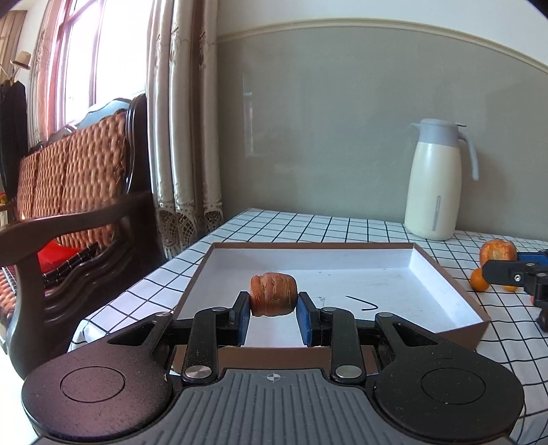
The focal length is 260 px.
Suppose this photo were printed on window glass so it reads correctly from indoors. Seen from indoors, is the brown fruit near (273, 292) to the right or left of the cream thermos jug?
Answer:
Left
Which side of the cream thermos jug do I nudge, left or right, so it ends up closer to the middle of the image?
Answer:
Right
If a box is put right beside the brown fruit near (273, 292) on its right-hand side in the picture, is it horizontally closer to the small orange fruit near (478, 283) than the brown fruit near (273, 292) is?
Answer:
Yes
Making a collage where they overlap and the real depth order is kept, which of the brown fruit near (273, 292) or the cream thermos jug goes behind?
Answer:
The cream thermos jug
Trimming the image from the bottom edge upward, which of the cream thermos jug or the small orange fruit near (478, 283) stays visible longer?
Answer:
The cream thermos jug
If the photo is rotated 90 degrees clockwise, which ends up farther left: the cream thermos jug or the brown fruit near (273, 292)?
Answer:
The brown fruit
